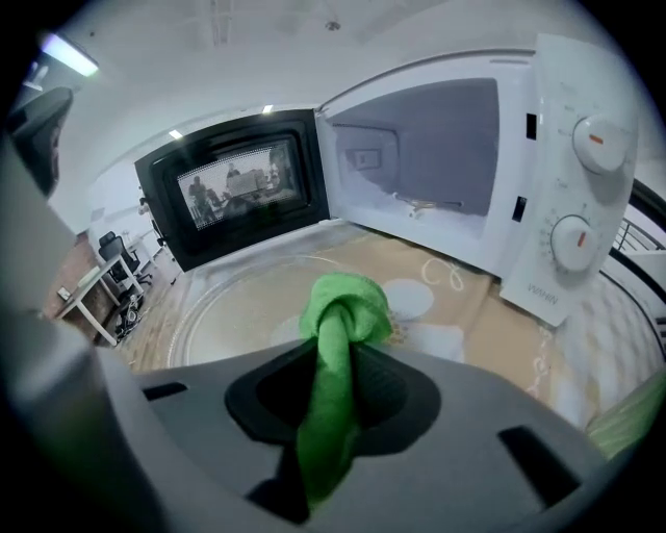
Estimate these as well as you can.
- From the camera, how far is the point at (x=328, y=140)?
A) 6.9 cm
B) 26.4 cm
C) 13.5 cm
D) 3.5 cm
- B)
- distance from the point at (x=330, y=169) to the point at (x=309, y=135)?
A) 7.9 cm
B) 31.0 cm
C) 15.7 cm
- A)
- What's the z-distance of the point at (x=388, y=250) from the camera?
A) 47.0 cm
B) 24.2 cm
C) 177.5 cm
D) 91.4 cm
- B)
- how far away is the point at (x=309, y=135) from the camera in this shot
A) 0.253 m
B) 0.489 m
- A)
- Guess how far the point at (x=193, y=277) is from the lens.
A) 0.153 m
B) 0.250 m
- B)
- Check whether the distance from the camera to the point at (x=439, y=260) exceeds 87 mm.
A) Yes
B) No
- A)
